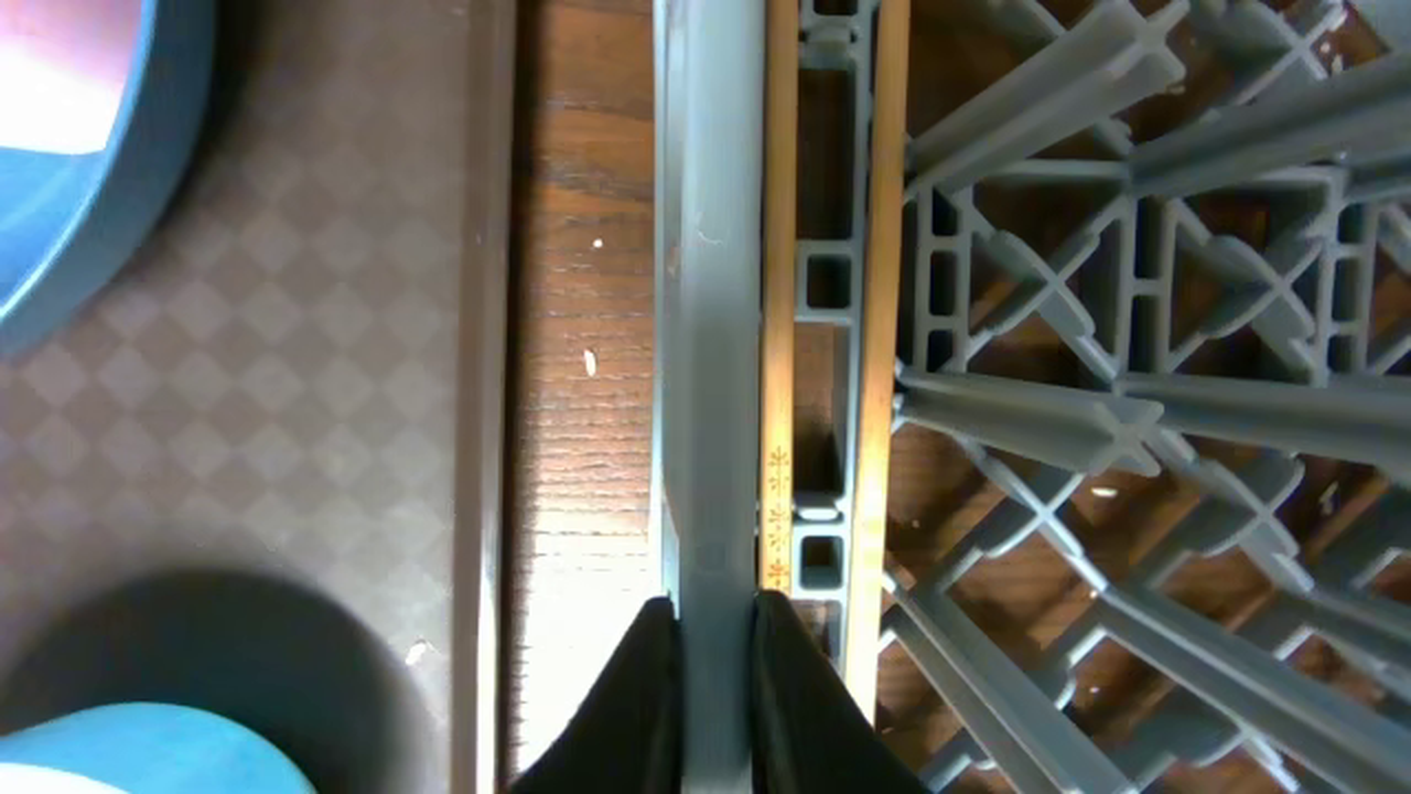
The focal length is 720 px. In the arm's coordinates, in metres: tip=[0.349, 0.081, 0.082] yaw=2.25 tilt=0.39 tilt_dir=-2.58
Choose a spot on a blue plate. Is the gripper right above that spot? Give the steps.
Blue plate: pixel (128, 175)
Spot straight below the gripper: (697, 656)
Error right in the image ≈ -0.105 m
Error up in the image ≈ 0.073 m
Image right, in the arm's axes = (cos(yaw), sin(yaw)) = (cos(2.25), sin(2.25)) = (-0.628, 0.778)
Image up, in the arm's axes = (-sin(yaw), cos(yaw)) = (-0.778, -0.628)
Move = error right × image right + error up × image up = -0.105 × (-0.628, 0.778) + 0.073 × (-0.778, -0.628) = (0.009, -0.128) m
Goal = tip + move = (0.349, 0.081) + (0.009, -0.128) = (0.358, -0.047) m
Distance to move = √(0.009² + (-0.128)²) = 0.128 m
Lined up (within 0.02 m)? 0.128 ≥ 0.02, so no
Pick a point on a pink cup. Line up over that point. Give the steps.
Pink cup: pixel (67, 36)
Spot straight below the gripper: (697, 656)
Error right in the image ≈ -0.142 m
Error up in the image ≈ 0.112 m
Image right, in the arm's axes = (cos(yaw), sin(yaw)) = (cos(2.25), sin(2.25)) = (-0.628, 0.778)
Image up, in the arm's axes = (-sin(yaw), cos(yaw)) = (-0.778, -0.628)
Move = error right × image right + error up × image up = -0.142 × (-0.628, 0.778) + 0.112 × (-0.778, -0.628) = (0.002, -0.181) m
Goal = tip + move = (0.349, 0.081) + (0.002, -0.181) = (0.351, -0.100) m
Distance to move = √(0.002² + (-0.181)²) = 0.181 m
Lined up to begin with (within 0.02 m)? 0.181 ≥ 0.02, so no
